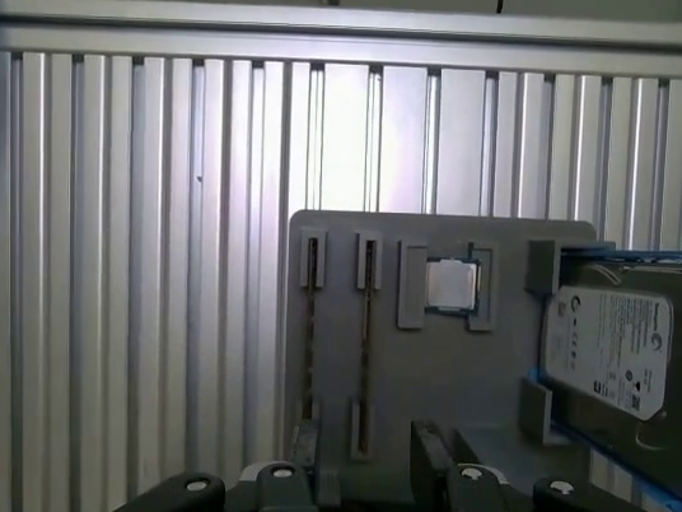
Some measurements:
[INFO] camera depth of the surface at (326, 344): 33.2cm
[INFO] depth at the surface at (295, 219): 33.3cm
[INFO] the surface at (110, 9) range from camera: 33.0cm
[INFO] 3D dist the surface at (295, 219) to the surface at (279, 347): 8.7cm
[INFO] the surface at (675, 350) depth estimate: 21.6cm
[INFO] camera-to-surface at (267, 200) distance: 34.0cm
